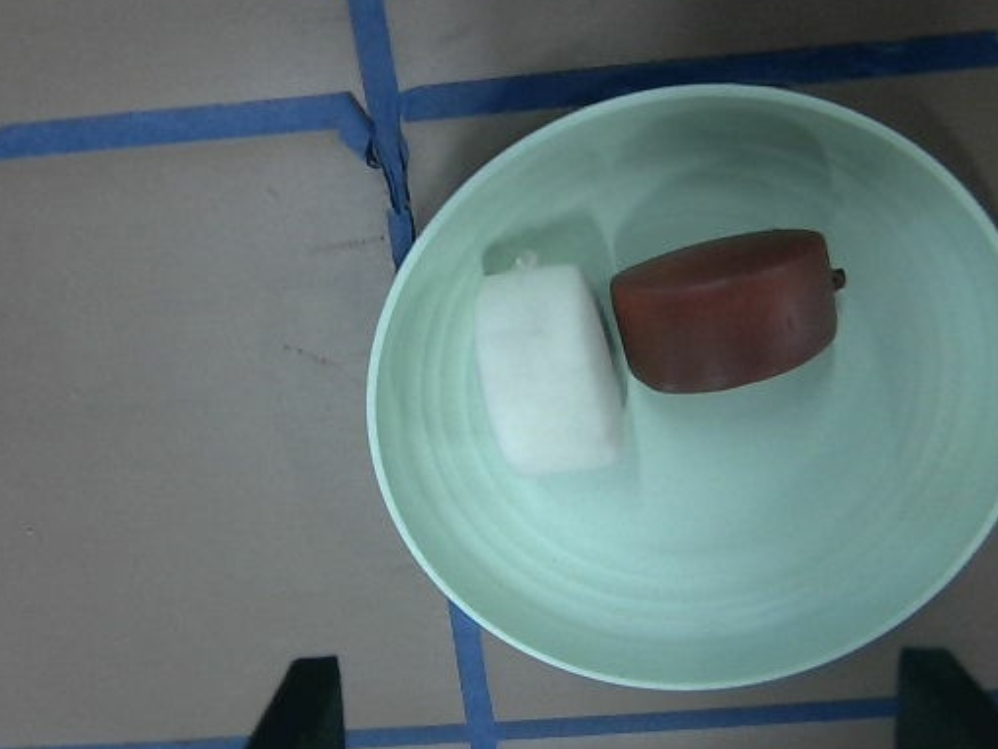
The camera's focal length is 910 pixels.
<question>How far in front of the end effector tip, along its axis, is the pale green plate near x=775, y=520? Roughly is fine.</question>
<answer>0.14 meters.</answer>
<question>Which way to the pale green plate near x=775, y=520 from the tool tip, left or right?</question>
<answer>Right.</answer>
